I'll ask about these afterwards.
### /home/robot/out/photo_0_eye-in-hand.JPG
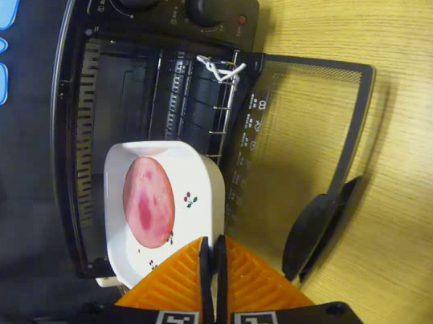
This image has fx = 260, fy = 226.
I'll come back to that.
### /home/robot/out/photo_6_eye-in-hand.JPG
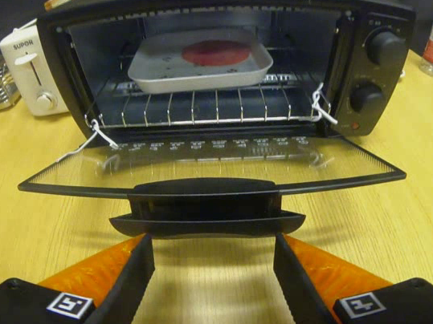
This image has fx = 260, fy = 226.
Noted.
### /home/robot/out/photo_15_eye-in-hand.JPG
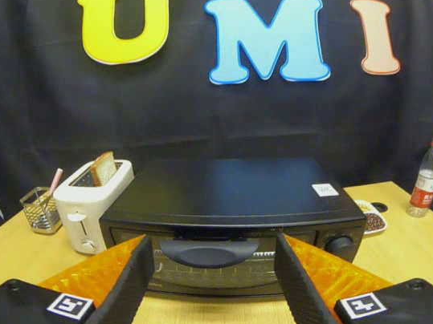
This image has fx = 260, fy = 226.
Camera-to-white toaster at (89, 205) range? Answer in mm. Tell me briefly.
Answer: Around 373 mm.
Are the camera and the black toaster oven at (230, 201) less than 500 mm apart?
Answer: Yes.
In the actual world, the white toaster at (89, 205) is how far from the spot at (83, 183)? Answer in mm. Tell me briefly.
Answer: ~110 mm
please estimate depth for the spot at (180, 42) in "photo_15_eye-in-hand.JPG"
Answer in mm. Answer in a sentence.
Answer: The camera is 667 mm from the spot at (180, 42) in "photo_15_eye-in-hand.JPG".
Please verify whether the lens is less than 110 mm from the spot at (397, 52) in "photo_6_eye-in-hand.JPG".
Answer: No.
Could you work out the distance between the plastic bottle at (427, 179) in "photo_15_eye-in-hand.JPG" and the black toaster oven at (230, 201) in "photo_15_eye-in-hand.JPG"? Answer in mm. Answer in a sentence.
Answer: They're about 498 mm apart.
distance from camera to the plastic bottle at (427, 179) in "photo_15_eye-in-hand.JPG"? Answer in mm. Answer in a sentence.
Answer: The depth is 463 mm.
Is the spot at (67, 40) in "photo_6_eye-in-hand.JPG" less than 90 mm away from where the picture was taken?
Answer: No.
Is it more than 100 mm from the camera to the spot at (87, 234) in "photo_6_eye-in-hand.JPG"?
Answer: Yes.
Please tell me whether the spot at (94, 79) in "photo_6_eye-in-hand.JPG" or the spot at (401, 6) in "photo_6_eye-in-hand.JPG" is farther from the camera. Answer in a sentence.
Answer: The spot at (94, 79) in "photo_6_eye-in-hand.JPG" lies farther out.
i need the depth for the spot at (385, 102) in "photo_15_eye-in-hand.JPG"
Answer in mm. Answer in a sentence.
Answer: It's 727 mm away.
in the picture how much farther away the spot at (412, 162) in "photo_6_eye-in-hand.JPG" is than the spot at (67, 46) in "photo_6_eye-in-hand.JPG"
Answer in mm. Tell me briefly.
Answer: 86 mm, approximately.
